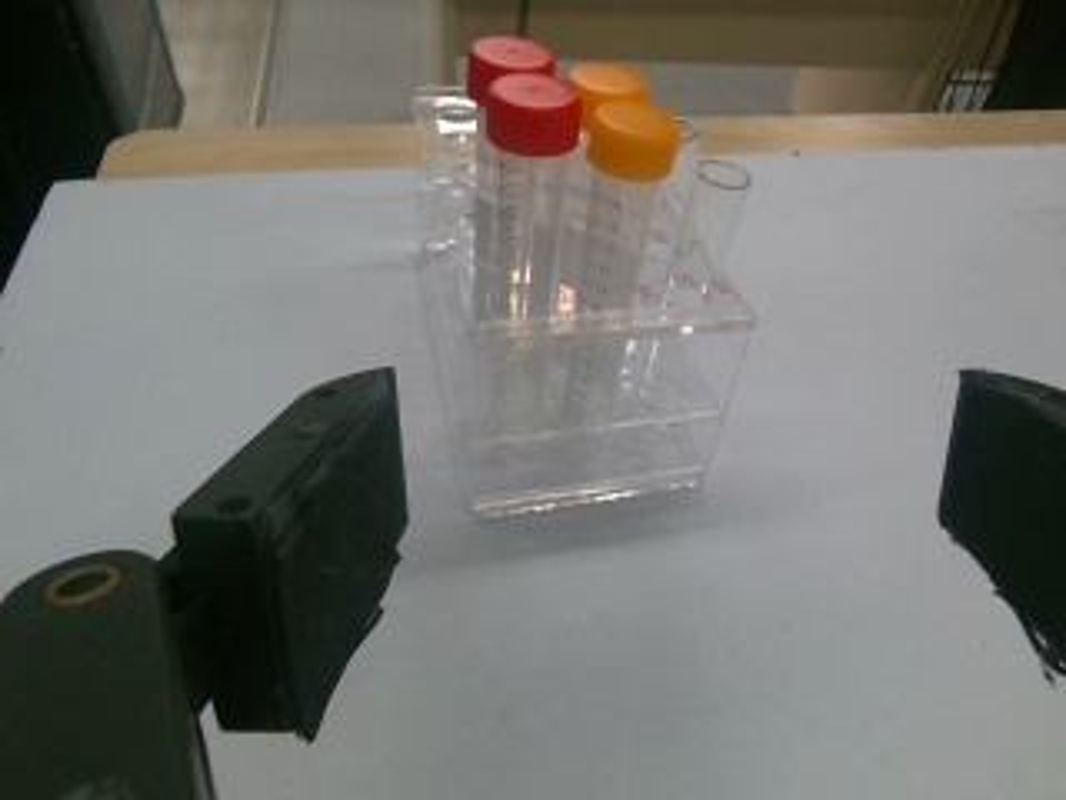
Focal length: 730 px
Prompt: Given a 30 millimeters finger opening, is the red cap at (534, 105) too wide?
a: Yes
b: No
Response: b

Prompt: is a 32 millimeters opening between the fingers too small for the orange cap at (631, 151)?
a: No
b: Yes
Response: a

Prompt: Which 3D move takes the red cap at (534, 105) to the orange cap at (631, 151), stated as camera left/right, up/down and forward/back distances?
a: 21 millimeters left; 7 millimeters down; 8 millimeters forward
b: 21 millimeters right; 7 millimeters down; 8 millimeters forward
Response: b

